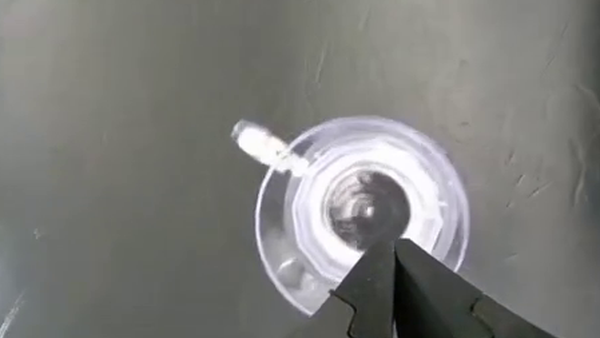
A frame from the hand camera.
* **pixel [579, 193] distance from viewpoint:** 20.4 cm
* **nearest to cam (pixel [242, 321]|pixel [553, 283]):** pixel [553, 283]
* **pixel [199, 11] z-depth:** 25.1 cm
